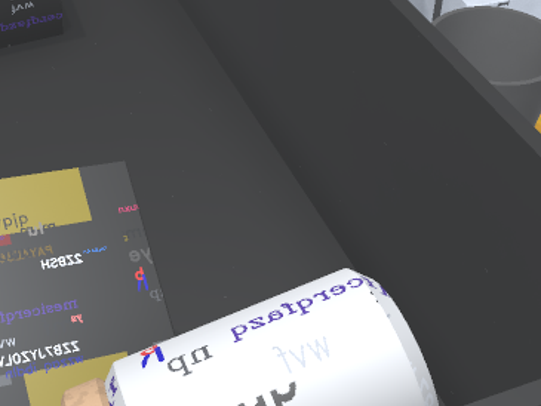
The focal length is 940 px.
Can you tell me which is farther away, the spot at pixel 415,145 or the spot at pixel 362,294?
the spot at pixel 415,145
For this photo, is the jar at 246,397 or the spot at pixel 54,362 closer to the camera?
the jar at 246,397
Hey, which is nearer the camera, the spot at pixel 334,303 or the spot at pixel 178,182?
the spot at pixel 334,303
